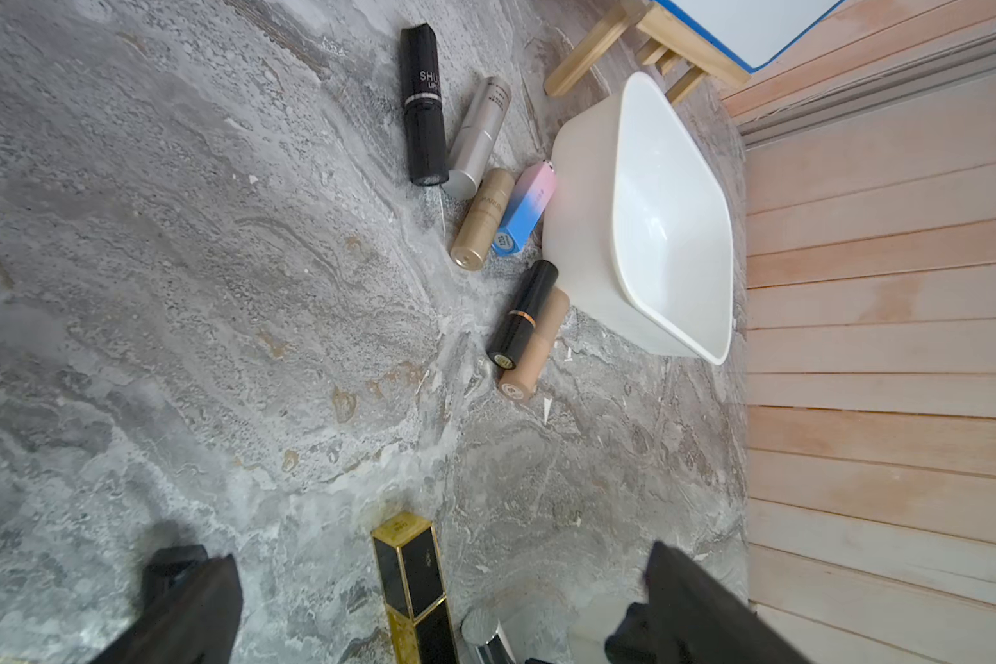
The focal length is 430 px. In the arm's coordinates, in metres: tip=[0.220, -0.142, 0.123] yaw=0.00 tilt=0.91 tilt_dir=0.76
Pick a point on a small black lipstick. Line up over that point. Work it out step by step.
Small black lipstick: at (420, 55)
Where the gripper would land: (260, 481)
Offset right in the image ≈ 0.068 m
Offset up in the image ≈ 0.196 m
Image right, in the arm's axes = (cos(yaw), sin(yaw)) = (cos(0.00), sin(0.00)) = (1.000, 0.000)
Image up, in the arm's axes = (-sin(yaw), cos(yaw)) = (0.000, 1.000)
Move = offset right × image right + offset up × image up = 0.068 × (1.000, 0.000) + 0.196 × (0.000, 1.000) = (0.068, 0.196) m
Target = tip + move = (0.220, -0.142) + (0.068, 0.196) = (0.288, 0.054) m
Length of the move = √(0.068² + 0.196²) = 0.207 m
Lined up before moving (within 0.02 m)? 0.207 ≥ 0.02, so no
